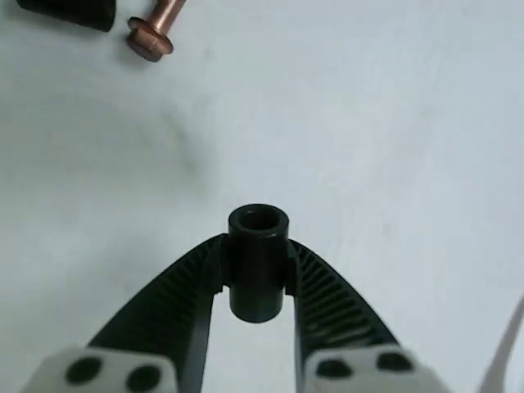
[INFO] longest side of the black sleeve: 4 cm
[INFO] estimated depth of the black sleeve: 12 cm
